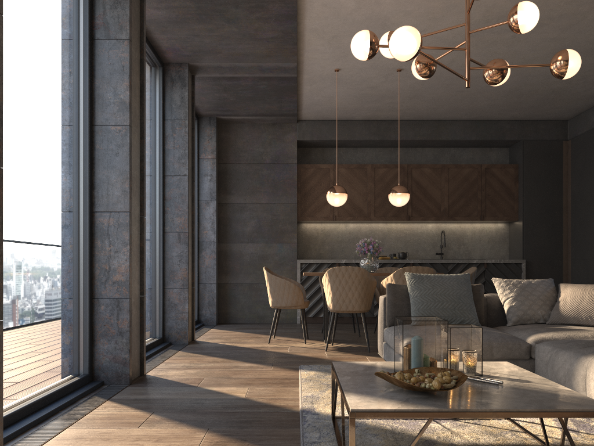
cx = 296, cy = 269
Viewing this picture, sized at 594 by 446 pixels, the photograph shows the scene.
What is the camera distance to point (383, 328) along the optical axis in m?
4.26

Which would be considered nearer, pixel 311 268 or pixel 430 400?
pixel 430 400

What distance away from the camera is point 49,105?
3.02 m

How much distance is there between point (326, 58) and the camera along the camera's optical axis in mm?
5466

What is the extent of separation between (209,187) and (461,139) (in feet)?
12.6

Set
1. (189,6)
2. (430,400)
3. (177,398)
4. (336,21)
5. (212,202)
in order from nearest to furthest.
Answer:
(430,400), (177,398), (189,6), (336,21), (212,202)

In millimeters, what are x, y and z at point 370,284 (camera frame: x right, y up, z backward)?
(725, -145, -5024)

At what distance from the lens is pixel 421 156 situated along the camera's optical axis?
8202 millimetres

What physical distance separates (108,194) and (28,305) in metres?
1.06

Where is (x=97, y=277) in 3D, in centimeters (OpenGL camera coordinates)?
(-138, -5, -356)

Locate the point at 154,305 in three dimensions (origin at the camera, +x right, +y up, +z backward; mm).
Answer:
(-1461, -360, -5254)

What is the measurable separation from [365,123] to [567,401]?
21.1 feet

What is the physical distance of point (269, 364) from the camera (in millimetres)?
4318

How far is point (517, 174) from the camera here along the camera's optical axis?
309 inches

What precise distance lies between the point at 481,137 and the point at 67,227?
20.9 ft

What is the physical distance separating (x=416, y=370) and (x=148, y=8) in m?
3.82

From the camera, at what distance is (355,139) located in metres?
7.71

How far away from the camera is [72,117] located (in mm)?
3337

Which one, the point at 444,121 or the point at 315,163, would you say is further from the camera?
the point at 315,163

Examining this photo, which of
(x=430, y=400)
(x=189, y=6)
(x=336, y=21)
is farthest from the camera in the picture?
(x=336, y=21)

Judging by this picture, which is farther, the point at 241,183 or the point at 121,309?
the point at 241,183

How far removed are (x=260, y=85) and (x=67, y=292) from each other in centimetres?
384

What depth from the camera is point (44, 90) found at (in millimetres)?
2968
